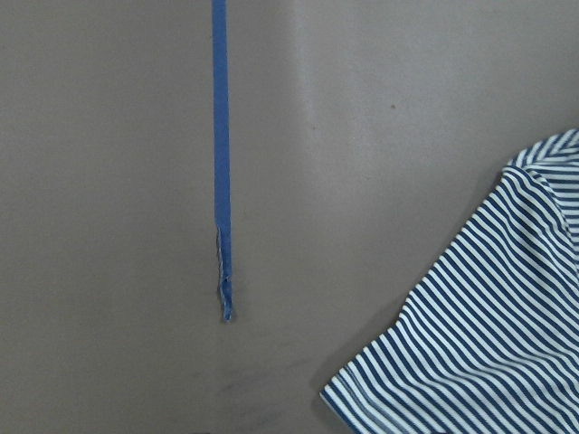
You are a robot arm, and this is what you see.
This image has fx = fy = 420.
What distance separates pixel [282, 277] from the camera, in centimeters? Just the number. 26.2
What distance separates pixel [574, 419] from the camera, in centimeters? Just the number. 24.7
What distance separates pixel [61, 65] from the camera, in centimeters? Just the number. 27.7
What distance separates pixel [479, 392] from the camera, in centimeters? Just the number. 25.0
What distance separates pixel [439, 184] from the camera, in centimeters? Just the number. 29.0
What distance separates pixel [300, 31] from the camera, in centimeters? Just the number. 30.4
